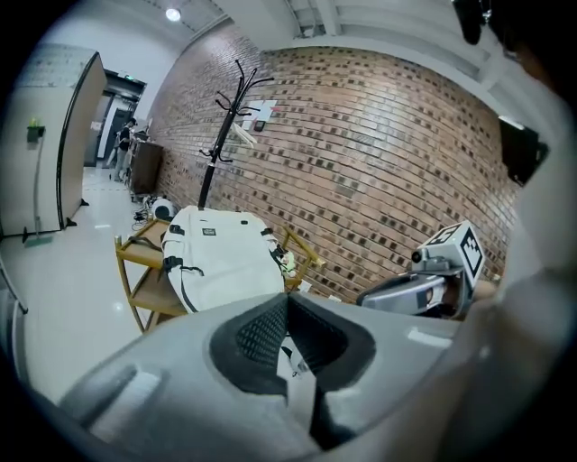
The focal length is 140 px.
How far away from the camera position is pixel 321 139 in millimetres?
813

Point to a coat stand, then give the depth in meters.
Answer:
(225, 126), 0.713 meters

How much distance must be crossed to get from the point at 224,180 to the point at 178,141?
1405mm

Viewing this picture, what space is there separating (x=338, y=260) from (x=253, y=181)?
868 mm

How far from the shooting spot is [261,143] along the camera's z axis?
98.7 centimetres

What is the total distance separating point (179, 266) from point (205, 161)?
142.1 centimetres

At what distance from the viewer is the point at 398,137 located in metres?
0.624

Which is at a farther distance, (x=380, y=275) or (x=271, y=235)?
(x=380, y=275)

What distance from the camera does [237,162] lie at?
1092mm

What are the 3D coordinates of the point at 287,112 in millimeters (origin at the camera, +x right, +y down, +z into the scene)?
(-6, -912, 873)

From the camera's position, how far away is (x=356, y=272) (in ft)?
2.699

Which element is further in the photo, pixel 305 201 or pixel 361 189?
pixel 305 201

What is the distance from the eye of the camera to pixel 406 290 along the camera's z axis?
10.9 cm

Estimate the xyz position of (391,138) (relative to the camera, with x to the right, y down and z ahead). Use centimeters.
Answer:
(65.5, -57.2, 64.1)

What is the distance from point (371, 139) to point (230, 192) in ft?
3.843

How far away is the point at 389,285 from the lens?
0.149m

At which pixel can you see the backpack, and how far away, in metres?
(222, 258), 0.370 metres

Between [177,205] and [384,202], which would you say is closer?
[384,202]

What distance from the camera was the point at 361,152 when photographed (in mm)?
733
